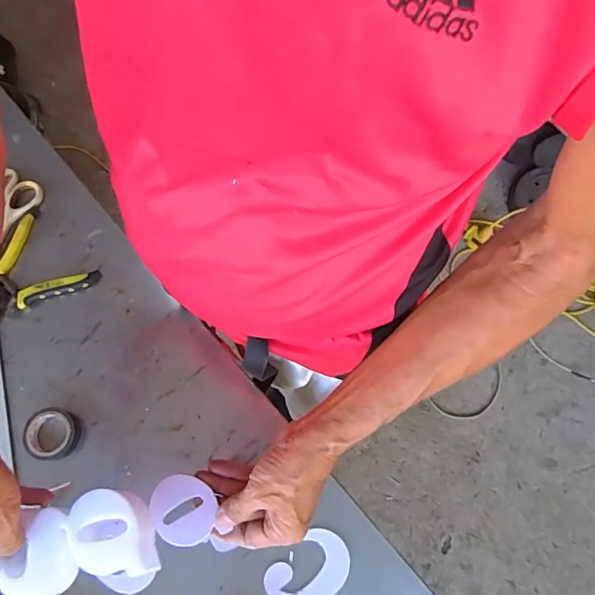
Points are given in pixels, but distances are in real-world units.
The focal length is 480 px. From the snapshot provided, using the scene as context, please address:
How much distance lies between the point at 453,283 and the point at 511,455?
41.91 inches

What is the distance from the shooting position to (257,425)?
53.0 centimetres

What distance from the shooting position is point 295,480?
1.256 feet

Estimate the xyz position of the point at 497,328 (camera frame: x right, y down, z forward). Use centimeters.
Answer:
(14.6, 2.4, 36.3)

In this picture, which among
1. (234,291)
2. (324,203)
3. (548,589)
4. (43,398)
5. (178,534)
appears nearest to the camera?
(324,203)

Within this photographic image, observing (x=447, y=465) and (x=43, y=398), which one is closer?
(x=43, y=398)

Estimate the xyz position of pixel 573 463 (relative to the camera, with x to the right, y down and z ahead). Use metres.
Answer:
(0.715, 0.434, 1.279)

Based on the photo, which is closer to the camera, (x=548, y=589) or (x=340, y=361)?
(x=340, y=361)

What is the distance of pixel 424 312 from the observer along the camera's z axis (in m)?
0.403

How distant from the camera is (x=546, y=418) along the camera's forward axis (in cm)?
131.2

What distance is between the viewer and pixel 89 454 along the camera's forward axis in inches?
19.94

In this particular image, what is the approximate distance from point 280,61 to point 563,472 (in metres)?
1.383

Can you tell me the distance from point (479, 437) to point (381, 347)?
1019 millimetres

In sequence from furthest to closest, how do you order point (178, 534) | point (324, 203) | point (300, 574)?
point (300, 574) → point (178, 534) → point (324, 203)

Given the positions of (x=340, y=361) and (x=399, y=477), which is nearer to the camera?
(x=340, y=361)

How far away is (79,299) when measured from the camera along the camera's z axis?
1.886 ft

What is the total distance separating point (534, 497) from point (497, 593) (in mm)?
253

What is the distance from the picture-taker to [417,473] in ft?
4.108

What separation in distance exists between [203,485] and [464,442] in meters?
1.017

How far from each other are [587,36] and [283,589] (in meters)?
0.494

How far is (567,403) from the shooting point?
1321 mm

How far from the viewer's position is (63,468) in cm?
49.6

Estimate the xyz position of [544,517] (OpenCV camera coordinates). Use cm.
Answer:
(62.1, 55.9, 122.7)
